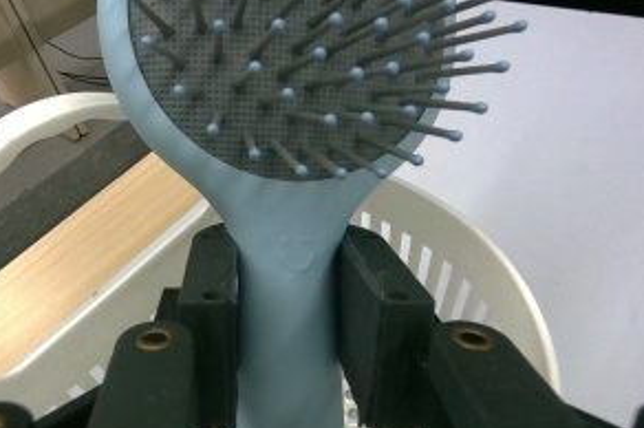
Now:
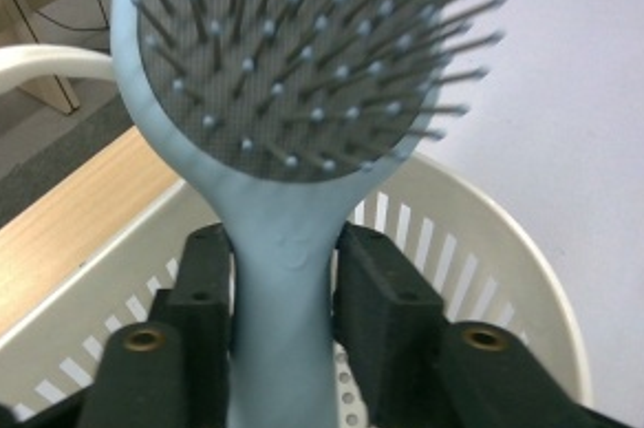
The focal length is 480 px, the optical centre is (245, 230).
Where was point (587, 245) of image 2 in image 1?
[581, 276]
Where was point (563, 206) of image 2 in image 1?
[557, 238]
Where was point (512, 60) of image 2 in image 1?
[507, 97]
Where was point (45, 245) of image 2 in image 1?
[59, 274]
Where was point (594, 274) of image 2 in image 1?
[588, 304]
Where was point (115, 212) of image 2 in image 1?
[127, 242]
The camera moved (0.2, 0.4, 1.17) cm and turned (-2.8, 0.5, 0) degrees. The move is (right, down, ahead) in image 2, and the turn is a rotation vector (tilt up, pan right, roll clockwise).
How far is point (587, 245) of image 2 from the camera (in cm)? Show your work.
Match in image 1: (581, 276)
Lens distortion: small
With the camera's turn undone = (581, 276) rotated by (2.8, -0.5, 0) degrees = (574, 252)
Parallax in x = 574 − 587 = -13 px
Pixels from centre = 574 − 245 = 329 px
Depth = (focal length × move right − pixels from centre × move ahead) ÷ parallax = (480 × 0.2 − 329 × 1.17) ÷ (-13) = (96 − 384.93) ÷ (-13) = -288.93 ÷ (-13) = 22.2 cm
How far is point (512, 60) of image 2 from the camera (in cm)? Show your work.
Match in image 1: (507, 97)
Lens distortion: small
With the camera's turn undone = (507, 97) rotated by (2.8, -0.5, 0) degrees = (505, 72)
Parallax in y = 72 − 60 = 12 px
Pixels from centre = 72 − 230 = -158 px
Depth = (focal length × move down − pixels from centre × move ahead) ÷ parallax = (480 × 0.4 − (-158) × 1.17) ÷ 12 = (192 − (-184.86)) ÷ 12 = 376.86 ÷ 12 = 31.4 cm
